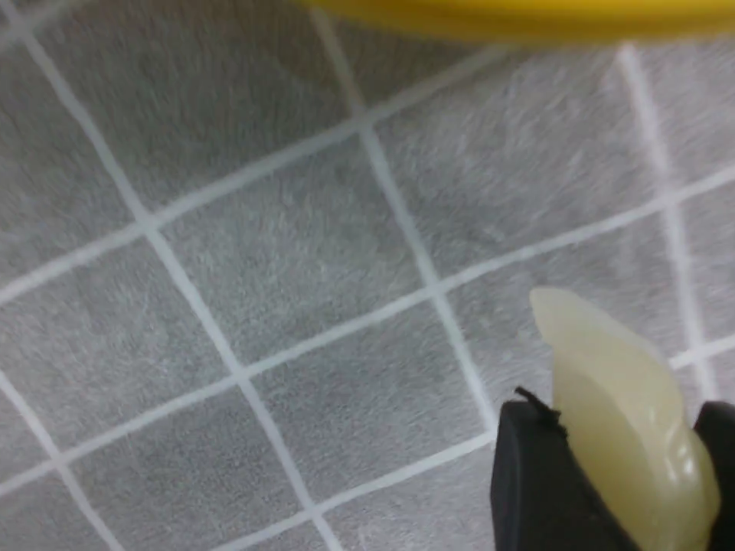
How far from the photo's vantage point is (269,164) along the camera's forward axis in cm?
13.1

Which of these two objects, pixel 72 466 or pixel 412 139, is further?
pixel 72 466

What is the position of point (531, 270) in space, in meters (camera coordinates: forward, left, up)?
(0.142, -0.033, 0.001)

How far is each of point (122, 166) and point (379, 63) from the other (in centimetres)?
5.2

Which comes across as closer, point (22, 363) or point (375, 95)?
point (375, 95)

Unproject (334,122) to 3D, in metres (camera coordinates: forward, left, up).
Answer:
(0.128, 0.006, 0.028)

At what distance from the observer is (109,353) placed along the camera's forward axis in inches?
5.78

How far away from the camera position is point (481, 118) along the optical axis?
0.128 metres

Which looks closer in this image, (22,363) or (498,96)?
(498,96)

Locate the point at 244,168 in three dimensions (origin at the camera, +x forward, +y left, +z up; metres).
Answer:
(0.131, 0.023, 0.020)

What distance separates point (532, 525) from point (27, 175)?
0.108 m

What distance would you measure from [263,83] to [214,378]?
65 mm

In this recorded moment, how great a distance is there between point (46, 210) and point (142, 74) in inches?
1.33

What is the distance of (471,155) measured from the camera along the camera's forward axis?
0.131m

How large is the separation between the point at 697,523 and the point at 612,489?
15 millimetres

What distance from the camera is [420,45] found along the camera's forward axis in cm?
12.4

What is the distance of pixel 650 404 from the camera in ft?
0.340

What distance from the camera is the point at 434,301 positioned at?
14.4 centimetres

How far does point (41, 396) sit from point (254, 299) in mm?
53

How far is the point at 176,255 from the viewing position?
0.454 ft

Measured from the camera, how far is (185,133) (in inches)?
5.03
